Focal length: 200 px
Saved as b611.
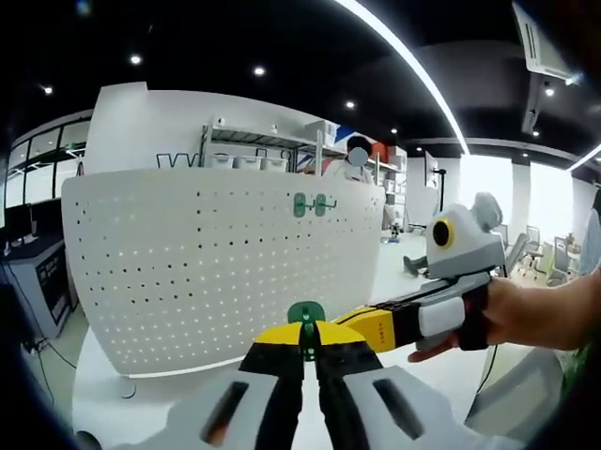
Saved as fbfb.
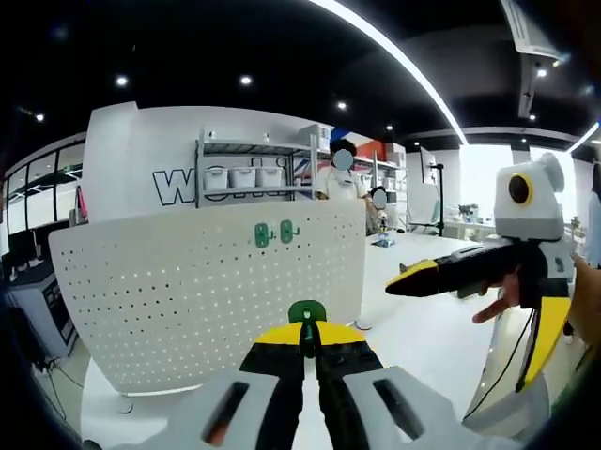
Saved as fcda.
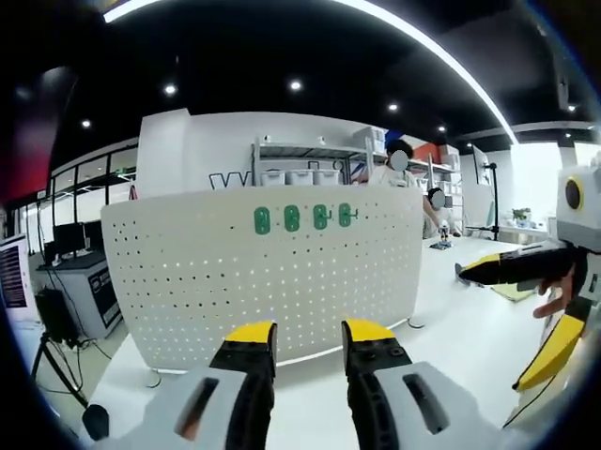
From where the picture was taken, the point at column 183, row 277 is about 0.29 meters away.
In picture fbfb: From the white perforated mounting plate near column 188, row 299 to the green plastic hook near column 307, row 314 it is 0.26 meters.
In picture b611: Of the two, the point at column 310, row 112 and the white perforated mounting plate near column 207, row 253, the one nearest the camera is the white perforated mounting plate near column 207, row 253.
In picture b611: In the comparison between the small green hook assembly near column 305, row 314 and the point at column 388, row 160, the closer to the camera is the small green hook assembly near column 305, row 314.
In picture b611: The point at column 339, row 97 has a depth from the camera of 2.83 meters.
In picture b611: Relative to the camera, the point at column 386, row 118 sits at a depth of 3.47 meters.
